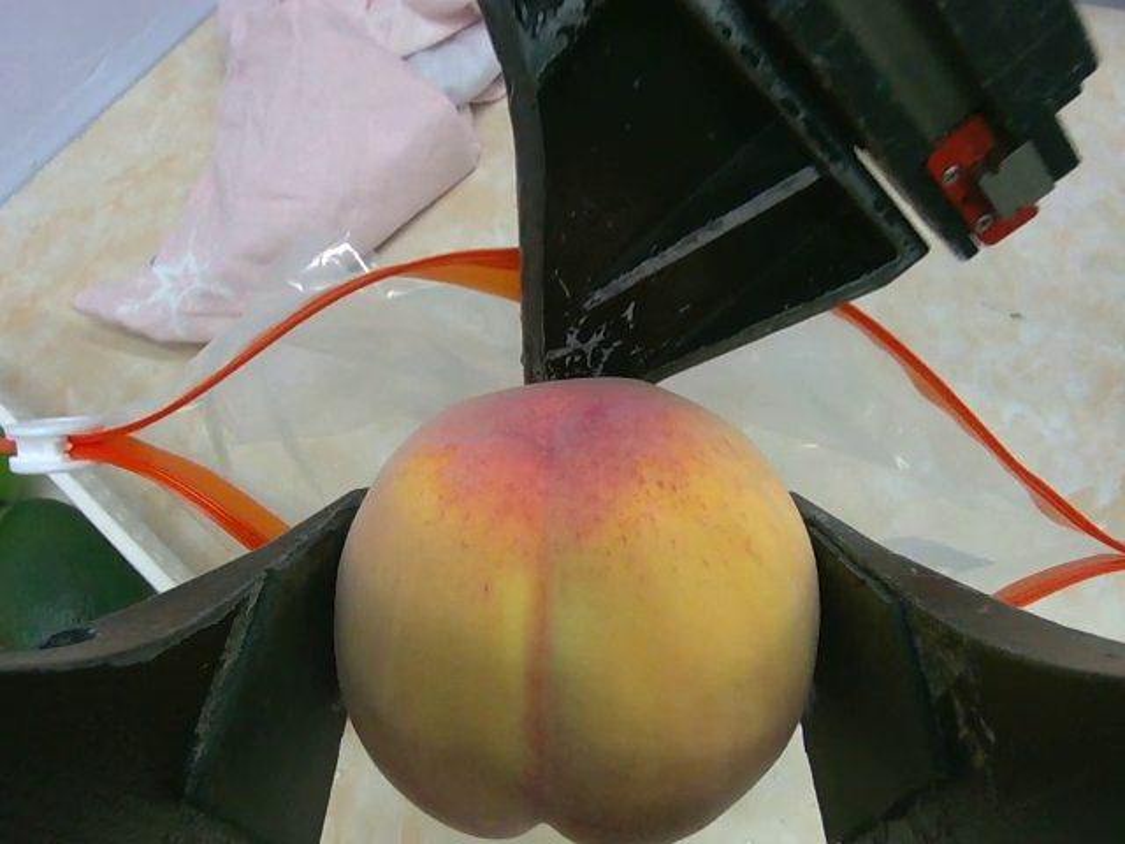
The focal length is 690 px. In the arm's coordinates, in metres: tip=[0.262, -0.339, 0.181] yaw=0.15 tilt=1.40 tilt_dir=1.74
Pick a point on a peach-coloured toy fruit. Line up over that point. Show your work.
Peach-coloured toy fruit: at (577, 607)
Spot straight below the gripper: (575, 511)
Error right in the picture ≈ 0.008 m
Error up in the picture ≈ -0.036 m
Picture right, in the arm's axes = (cos(yaw), sin(yaw)) = (cos(0.15), sin(0.15)) = (0.989, 0.149)
Picture up, in the arm's axes = (-sin(yaw), cos(yaw)) = (-0.149, 0.989)
Move = error right * picture right + error up * picture up = 0.008 * (0.989, 0.149) + (-0.036) * (-0.149, 0.989) = (0.013, -0.034) m
New position = tip + move = (0.262, -0.339) + (0.013, -0.034) = (0.275, -0.373) m
Distance to move = sqrt(0.013^2 + (-0.034)^2) = 0.036 m
Lined up before moving (within 0.02 m)? 0.036 >= 0.02, so no
